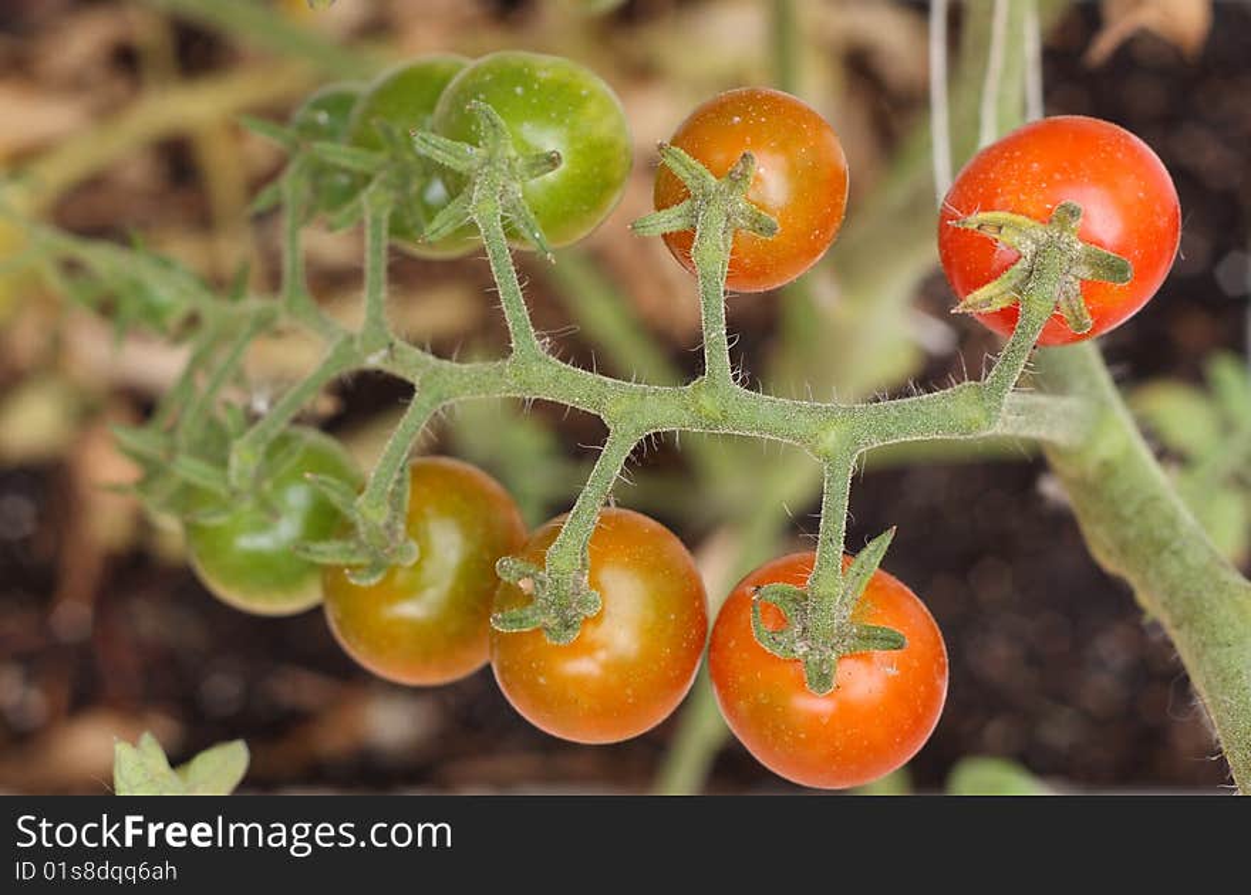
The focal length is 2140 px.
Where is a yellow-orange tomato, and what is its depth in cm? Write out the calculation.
Location: (613, 639)
Opposite edges: (548, 730), (675, 537)
Size in the image = √((675 − 548)² + (730 − 537)²) = 231 px
Actual size ≈ 2.6 cm
Depth = focal length × actual size ÷ size in the image = 2140 × 2.6 ÷ 231 = 24.1 cm
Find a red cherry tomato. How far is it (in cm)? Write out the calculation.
Location: (859, 698)
Opposite edges: (708, 664), (941, 706)
Size in the image = √((941 − 708)² + (706 − 664)²) = 237 px
Actual size ≈ 2.6 cm
Depth = focal length × actual size ÷ size in the image = 2140 × 2.6 ÷ 237 = 23.5 cm
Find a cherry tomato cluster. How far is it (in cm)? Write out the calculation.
Location: (629, 543)
Opposite edges: (330, 628), (1105, 124)
Size in the image = √((1105 − 330)² + (628 − 124)²) = 924 px
Actual size ≈ 10.5 cm
Depth = focal length × actual size ÷ size in the image = 2140 × 10.5 ÷ 924 = 24.3 cm
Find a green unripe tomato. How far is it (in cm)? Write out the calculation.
Location: (546, 128)
Opposite edges: (481, 58), (614, 205)
Size in the image = √((614 − 481)² + (205 − 58)²) = 198 px
Actual size ≈ 2.3 cm
Depth = focal length × actual size ÷ size in the image = 2140 × 2.3 ÷ 198 = 24.9 cm
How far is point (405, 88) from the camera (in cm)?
27.3
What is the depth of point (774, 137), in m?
0.239
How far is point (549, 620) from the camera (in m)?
0.235
